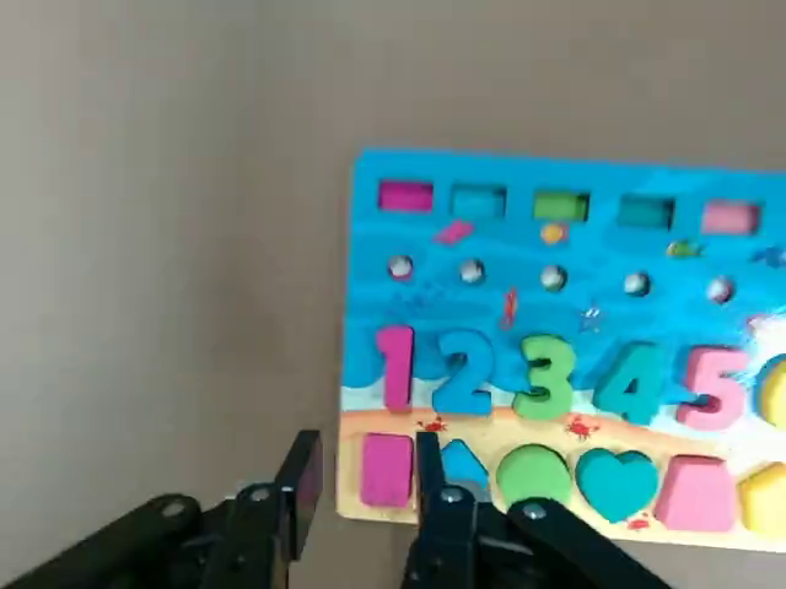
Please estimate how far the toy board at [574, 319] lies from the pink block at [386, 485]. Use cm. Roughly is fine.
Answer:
12 cm
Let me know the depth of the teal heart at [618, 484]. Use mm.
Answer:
216 mm
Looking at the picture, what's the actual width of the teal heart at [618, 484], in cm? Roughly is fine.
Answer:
4 cm
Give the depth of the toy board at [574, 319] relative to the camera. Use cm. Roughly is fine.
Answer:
21 cm
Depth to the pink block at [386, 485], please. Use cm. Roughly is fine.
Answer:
22 cm
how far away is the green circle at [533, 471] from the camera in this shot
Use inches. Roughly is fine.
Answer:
9 in
